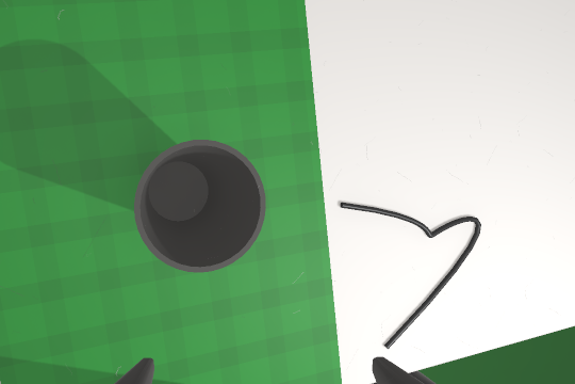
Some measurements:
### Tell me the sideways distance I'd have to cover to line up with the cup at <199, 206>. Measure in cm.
3.1 centimeters to the left

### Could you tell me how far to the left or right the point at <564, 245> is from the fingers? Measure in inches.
12.0 inches to the right

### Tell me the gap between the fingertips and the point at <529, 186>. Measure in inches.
about 15.0 inches

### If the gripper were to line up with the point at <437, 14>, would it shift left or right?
right

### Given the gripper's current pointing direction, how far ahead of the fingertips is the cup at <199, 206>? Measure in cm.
about 20.0 centimeters

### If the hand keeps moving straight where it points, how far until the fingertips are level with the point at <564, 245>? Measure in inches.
about 11.0 inches

